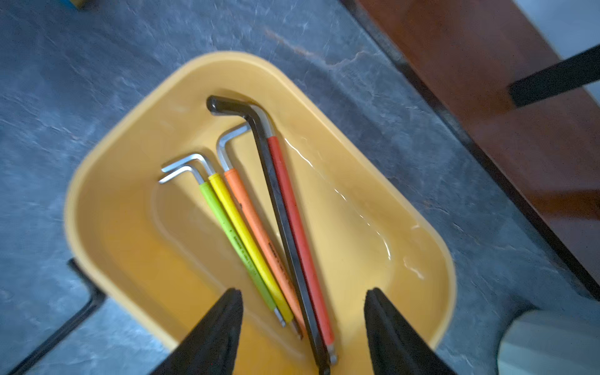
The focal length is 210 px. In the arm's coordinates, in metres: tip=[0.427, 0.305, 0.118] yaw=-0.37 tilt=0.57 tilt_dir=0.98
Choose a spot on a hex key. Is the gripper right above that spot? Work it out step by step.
Hex key: pixel (222, 106)
Where the gripper would land: (287, 257)
Offset right in the picture ≈ -0.053 m
Offset up in the picture ≈ 0.111 m
Picture right, in the arm's axes = (cos(yaw), sin(yaw)) = (cos(-0.37), sin(-0.37)) = (0.932, -0.362)
Picture up, in the arm's axes = (-sin(yaw), cos(yaw)) = (0.362, 0.932)
Move = offset right × picture right + offset up × picture up = -0.053 × (0.932, -0.362) + 0.111 × (0.362, 0.932) = (-0.009, 0.123) m
Target = tip + move = (0.427, 0.305) + (-0.009, 0.123) = (0.418, 0.428) m
Distance to move = √((-0.009)² + 0.123²) = 0.123 m
Lined up (within 0.02 m)? 0.123 ≥ 0.02, so no
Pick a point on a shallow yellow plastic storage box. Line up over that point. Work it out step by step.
Shallow yellow plastic storage box: pixel (151, 246)
Where the gripper would land: (287, 257)
Offset right in the picture ≈ -0.106 m
Offset up in the picture ≈ 0.011 m
Picture right, in the arm's axes = (cos(yaw), sin(yaw)) = (cos(-0.37), sin(-0.37)) = (0.932, -0.362)
Picture up, in the arm's axes = (-sin(yaw), cos(yaw)) = (0.362, 0.932)
Move = offset right × picture right + offset up × picture up = -0.106 × (0.932, -0.362) + 0.011 × (0.362, 0.932) = (-0.095, 0.049) m
Target = tip + move = (0.427, 0.305) + (-0.095, 0.049) = (0.332, 0.354) m
Distance to move = √((-0.095)² + 0.049²) = 0.107 m
Lined up already (within 0.02 m)? 0.107 ≥ 0.02, so no
